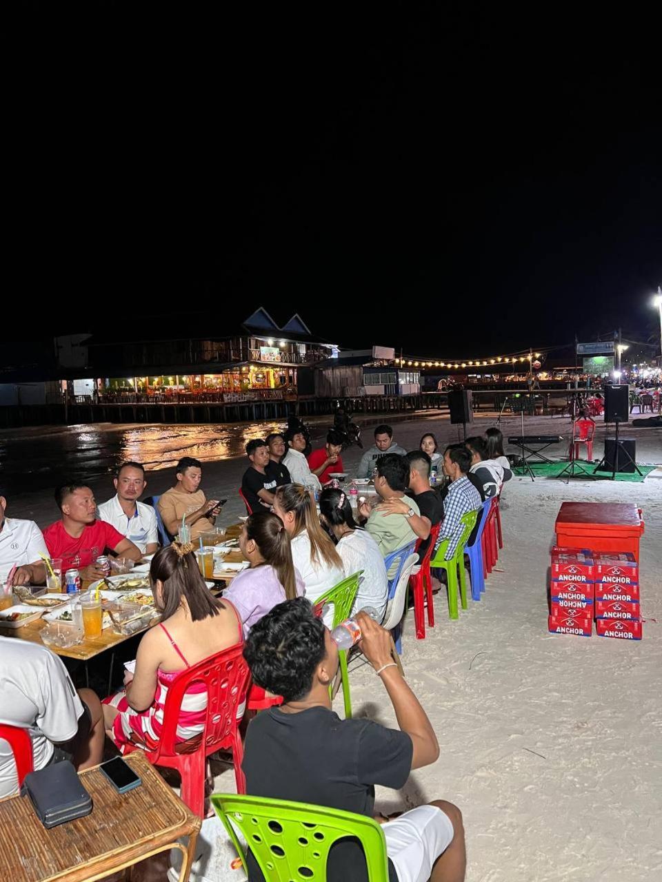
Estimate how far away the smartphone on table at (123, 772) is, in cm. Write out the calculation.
Endpoints: (109, 759), (133, 789)
True size ≈ 12.1 cm
Size in the image = √((133 − 109)² + (789 − 759)²) = 38 px
Focal length ≈ 600 px
Depth = focal length × true size ÷ size in the image = 600 × 12.1 ÷ 38 = 191.1 cm
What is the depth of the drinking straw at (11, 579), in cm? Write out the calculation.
Endpoints: (15, 565), (6, 592)
True size ≈ 19.9 cm
Size in the image = √((15 − 6)² + (592 − 565)²) = 28 px
Depth = focal length × true size ÷ size in the image = 600 × 19.9 ÷ 28 = 426.4 cm
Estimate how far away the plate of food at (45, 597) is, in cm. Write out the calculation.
Endpoints: (13, 594), (68, 599)
True size ≈ 34.6 cm
Size in the image = √((68 − 13)² + (599 − 594)²) = 55 px
Depth = focal length × true size ÷ size in the image = 600 × 34.6 ÷ 55 = 377.5 cm
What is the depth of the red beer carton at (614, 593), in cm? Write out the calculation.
Endpoints: (594, 591), (639, 593)
True size ≈ 35.7 cm
Size in the image = √((639 − 594)² + (593 − 591)²) = 45 px
Depth = focal length × true size ÷ size in the image = 600 × 35.7 ÷ 45 = 476.0 cm
